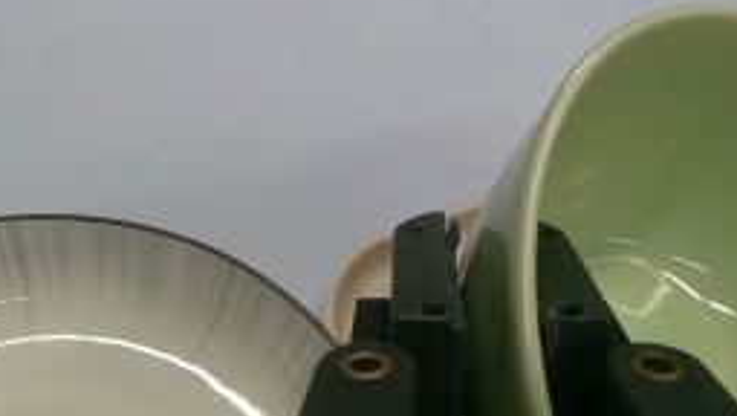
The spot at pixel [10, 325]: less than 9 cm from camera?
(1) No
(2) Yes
1
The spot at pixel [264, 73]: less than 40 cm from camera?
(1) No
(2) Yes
2
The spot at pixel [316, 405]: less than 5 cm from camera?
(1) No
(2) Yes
1
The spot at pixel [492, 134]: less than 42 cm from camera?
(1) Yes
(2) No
1
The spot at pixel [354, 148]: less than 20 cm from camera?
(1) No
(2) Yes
1
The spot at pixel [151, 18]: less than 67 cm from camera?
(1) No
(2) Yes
2
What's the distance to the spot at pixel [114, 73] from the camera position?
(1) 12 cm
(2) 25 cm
2
